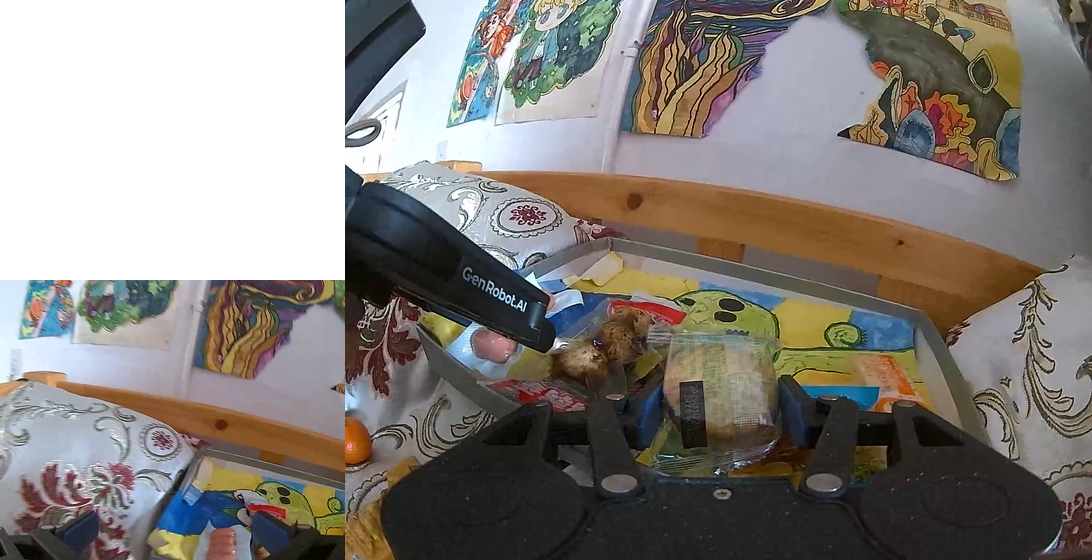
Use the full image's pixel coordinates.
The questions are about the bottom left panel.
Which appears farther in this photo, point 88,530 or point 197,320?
point 197,320

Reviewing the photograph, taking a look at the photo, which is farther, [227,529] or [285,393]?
[285,393]

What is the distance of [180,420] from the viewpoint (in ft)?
1.443

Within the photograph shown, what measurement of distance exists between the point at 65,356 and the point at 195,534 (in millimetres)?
532

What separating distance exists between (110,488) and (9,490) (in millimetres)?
124

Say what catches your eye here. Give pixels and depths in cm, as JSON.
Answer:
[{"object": "grey tray", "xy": [286, 463], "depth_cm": 40.0}, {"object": "patterned cushion", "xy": [44, 473], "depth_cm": 25.6}]

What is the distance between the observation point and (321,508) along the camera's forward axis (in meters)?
0.336

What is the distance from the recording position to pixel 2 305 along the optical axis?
24.71 inches

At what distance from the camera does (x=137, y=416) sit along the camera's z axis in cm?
37.7

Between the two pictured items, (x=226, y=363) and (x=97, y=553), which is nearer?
(x=97, y=553)

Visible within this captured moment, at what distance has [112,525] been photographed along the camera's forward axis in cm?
24.5

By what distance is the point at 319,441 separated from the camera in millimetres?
371

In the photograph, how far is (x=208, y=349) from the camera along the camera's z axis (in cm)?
46.8

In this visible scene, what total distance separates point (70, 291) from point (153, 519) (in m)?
0.599

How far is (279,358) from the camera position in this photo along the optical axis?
43.4cm

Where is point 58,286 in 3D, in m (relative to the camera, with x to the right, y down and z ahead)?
(-0.318, -0.390, 0.548)

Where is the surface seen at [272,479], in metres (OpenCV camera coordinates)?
(0.183, 0.104, 0.400)

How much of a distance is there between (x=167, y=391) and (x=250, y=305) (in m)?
0.253
